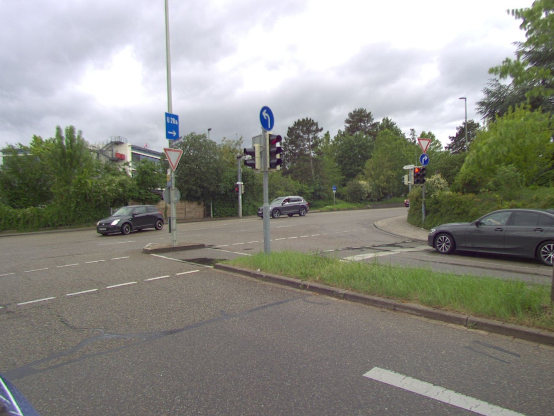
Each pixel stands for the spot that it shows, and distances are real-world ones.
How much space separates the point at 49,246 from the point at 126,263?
9.04 metres

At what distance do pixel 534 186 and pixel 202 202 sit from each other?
91.9ft

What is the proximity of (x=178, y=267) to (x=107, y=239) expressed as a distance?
12225mm

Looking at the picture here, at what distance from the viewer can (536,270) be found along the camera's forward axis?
852cm

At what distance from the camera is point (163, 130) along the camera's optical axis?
12551 millimetres

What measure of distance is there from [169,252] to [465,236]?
9251mm

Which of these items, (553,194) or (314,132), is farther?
(314,132)

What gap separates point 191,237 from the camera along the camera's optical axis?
1940 centimetres

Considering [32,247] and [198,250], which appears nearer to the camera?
[198,250]

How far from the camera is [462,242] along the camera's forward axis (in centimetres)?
1071

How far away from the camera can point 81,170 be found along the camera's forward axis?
3181 centimetres

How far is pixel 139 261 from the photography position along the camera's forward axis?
11.4 metres

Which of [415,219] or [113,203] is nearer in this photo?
[415,219]

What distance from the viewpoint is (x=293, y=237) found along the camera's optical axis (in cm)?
1753

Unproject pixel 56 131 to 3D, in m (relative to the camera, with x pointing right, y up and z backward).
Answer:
(-17.26, 5.87, -30.91)

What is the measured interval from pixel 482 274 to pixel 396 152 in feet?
164

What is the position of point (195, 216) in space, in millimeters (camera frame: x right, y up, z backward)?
(-7978, -814, -37750)

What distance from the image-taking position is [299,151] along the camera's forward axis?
62.9 m

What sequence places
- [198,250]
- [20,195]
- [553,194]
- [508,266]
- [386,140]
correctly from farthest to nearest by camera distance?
[386,140], [20,195], [553,194], [198,250], [508,266]

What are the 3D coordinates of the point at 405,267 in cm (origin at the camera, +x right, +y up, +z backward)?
(318, -143, -909)

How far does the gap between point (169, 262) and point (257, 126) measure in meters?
4.67

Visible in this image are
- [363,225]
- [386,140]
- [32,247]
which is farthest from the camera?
[386,140]

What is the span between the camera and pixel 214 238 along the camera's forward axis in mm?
17868
